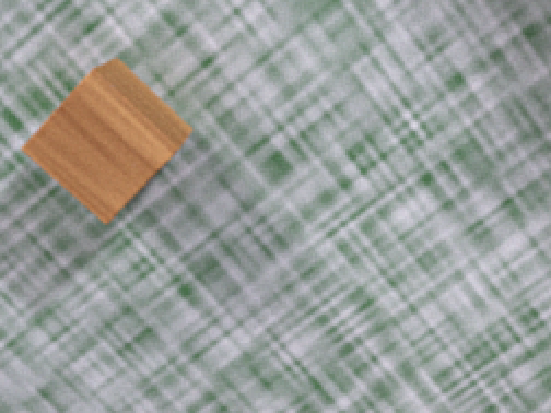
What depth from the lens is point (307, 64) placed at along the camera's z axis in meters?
0.353

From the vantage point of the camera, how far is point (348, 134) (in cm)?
36.0

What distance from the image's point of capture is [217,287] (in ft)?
1.250

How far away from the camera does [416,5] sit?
34.5cm

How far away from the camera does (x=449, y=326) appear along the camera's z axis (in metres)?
0.383

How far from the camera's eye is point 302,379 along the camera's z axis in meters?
0.392

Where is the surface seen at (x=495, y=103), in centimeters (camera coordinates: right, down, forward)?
(9.5, -4.4, 35.5)

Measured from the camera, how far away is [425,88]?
13.93 inches

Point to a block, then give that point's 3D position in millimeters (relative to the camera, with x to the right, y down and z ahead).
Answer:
(108, 138), at (-63, -26, 320)

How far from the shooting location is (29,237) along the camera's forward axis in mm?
377

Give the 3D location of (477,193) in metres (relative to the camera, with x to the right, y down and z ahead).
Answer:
(0.090, -0.006, 0.365)
